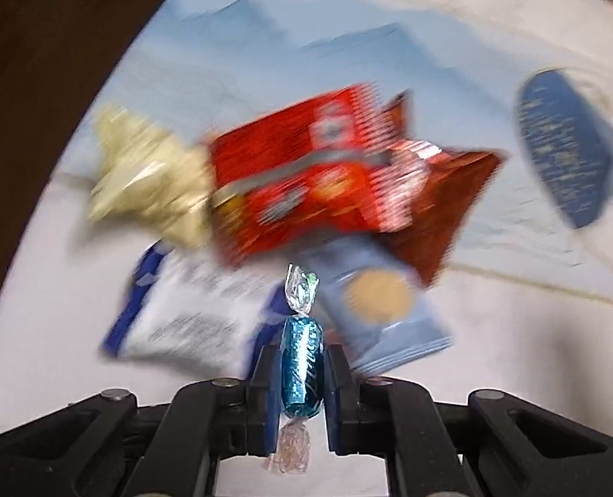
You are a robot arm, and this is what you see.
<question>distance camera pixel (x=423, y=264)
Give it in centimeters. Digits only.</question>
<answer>27.2</answer>
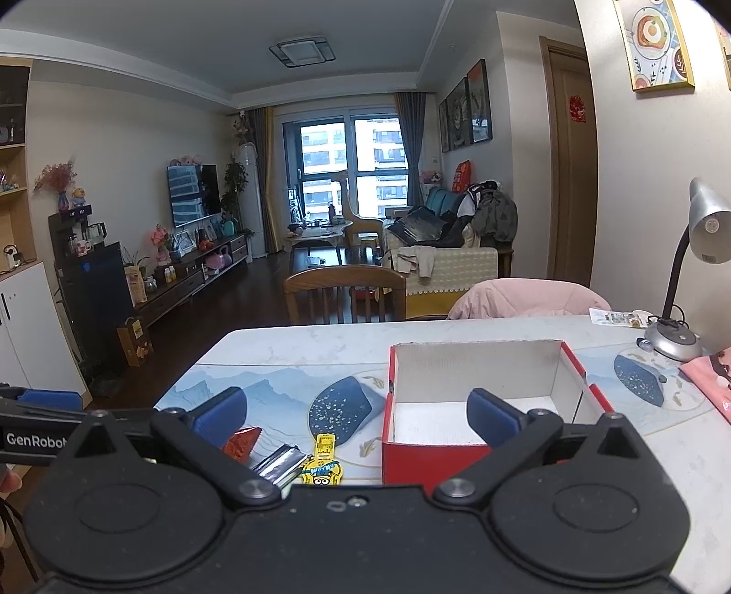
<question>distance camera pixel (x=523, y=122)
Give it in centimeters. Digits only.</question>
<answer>178.4</answer>
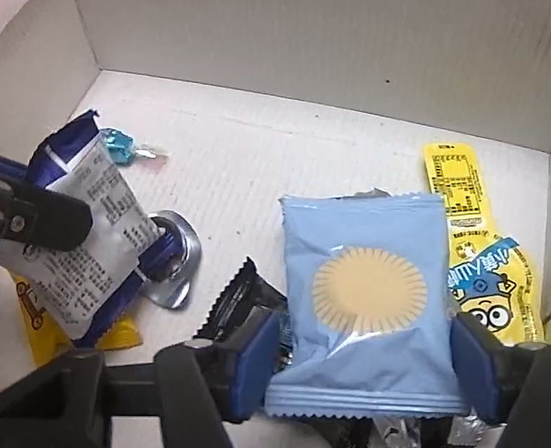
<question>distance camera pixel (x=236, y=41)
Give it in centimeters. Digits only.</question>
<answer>25.9</answer>
